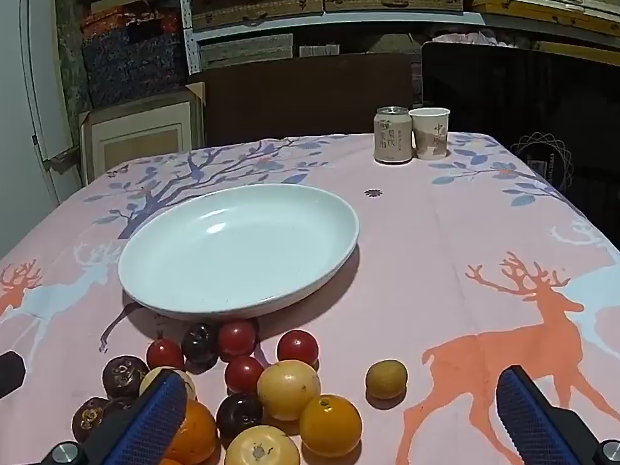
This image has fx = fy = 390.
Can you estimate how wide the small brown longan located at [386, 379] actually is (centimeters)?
Maybe 2.8 centimeters.
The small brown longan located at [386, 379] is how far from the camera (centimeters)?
About 24.3 centimeters.
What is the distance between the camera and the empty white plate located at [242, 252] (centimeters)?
It's roughly 41.3 centimeters from the lens.
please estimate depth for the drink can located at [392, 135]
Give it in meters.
Depth: 0.616 meters.
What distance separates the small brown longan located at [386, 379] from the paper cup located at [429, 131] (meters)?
Estimated: 0.497 meters.
